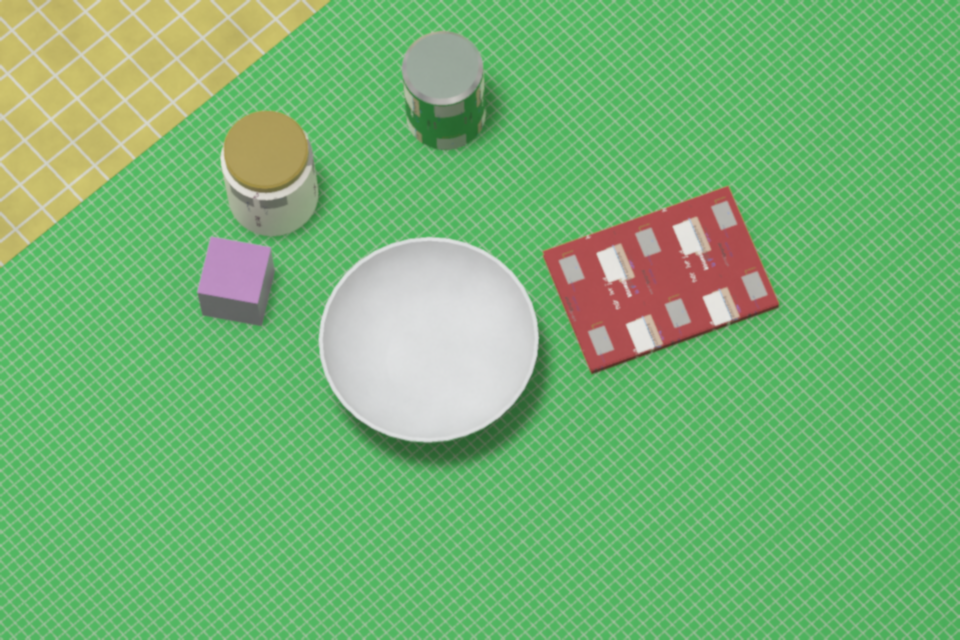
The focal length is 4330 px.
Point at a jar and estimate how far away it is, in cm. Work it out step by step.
Pixel: (269, 173)
Endpoints: (224, 179), (314, 166)
Apparent size = sqrt((314 - 224)**2 + (179 - 166)**2) = 91 px
Real size ~ 8.2 cm
Depth = focal length * real size / apparent size = 4330 * 8.2 / 91 = 390.2 cm
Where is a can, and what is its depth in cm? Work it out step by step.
Pixel: (444, 90)
Endpoints: (404, 92), (483, 88)
Apparent size = sqrt((483 - 404)**2 + (92 - 88)**2) = 79 px
Real size ~ 7.2 cm
Depth = focal length * real size / apparent size = 4330 * 7.2 / 79 = 394.6 cm
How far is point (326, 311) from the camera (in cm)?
390.9
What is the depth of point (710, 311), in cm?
395.2
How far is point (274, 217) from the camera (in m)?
3.955
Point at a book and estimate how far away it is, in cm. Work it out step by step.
Pixel: (660, 279)
Endpoints: (566, 313), (754, 246)
Apparent size = sqrt((754 - 566)**2 + (313 - 246)**2) = 200 px
Real size ~ 18.5 cm
Depth = focal length * real size / apparent size = 4330 * 18.5 / 200 = 400.5 cm
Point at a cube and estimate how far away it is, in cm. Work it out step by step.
Pixel: (236, 281)
Endpoints: (229, 320), (243, 242)
Apparent size = sqrt((243 - 229)**2 + (320 - 242)**2) = 79 px
Real size ~ 7.5 cm
Depth = focal length * real size / apparent size = 4330 * 7.5 / 79 = 411.1 cm
